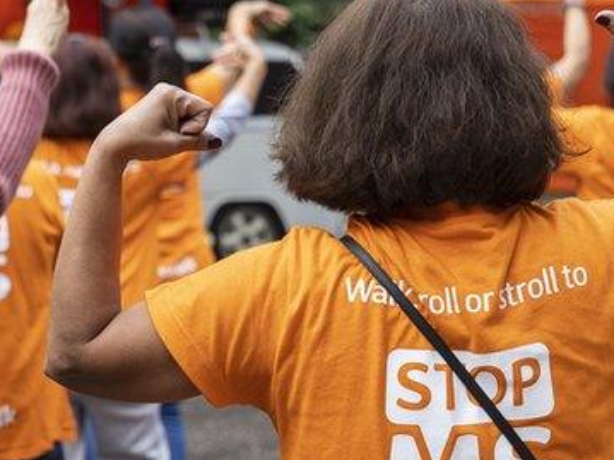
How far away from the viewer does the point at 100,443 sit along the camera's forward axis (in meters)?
5.50

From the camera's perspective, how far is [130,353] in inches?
86.7

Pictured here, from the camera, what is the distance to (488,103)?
2.22 m

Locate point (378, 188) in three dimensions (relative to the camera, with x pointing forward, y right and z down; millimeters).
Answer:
(2225, 85, -49)

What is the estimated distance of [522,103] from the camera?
224cm

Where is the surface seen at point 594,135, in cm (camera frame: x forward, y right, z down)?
(501, 76, -25)

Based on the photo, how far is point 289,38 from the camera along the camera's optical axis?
28.2 m

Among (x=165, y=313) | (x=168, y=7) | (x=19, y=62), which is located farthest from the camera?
(x=168, y=7)

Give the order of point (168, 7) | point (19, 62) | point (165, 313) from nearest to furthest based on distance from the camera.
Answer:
1. point (165, 313)
2. point (19, 62)
3. point (168, 7)

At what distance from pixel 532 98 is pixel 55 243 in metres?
2.35

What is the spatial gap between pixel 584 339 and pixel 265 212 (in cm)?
1272

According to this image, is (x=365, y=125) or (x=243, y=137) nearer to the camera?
(x=365, y=125)

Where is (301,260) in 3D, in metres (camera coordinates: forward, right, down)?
(2.23, -0.01, 0.04)

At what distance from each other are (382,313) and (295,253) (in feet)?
0.42

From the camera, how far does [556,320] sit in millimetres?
2252

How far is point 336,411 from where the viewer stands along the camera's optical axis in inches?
88.1

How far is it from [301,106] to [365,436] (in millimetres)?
408

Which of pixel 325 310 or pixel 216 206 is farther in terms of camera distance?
pixel 216 206

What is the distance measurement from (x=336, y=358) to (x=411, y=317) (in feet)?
0.34

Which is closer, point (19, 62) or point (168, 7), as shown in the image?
point (19, 62)

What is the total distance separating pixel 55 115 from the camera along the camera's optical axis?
17.2ft

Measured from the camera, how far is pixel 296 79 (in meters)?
2.36

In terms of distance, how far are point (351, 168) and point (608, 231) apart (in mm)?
339
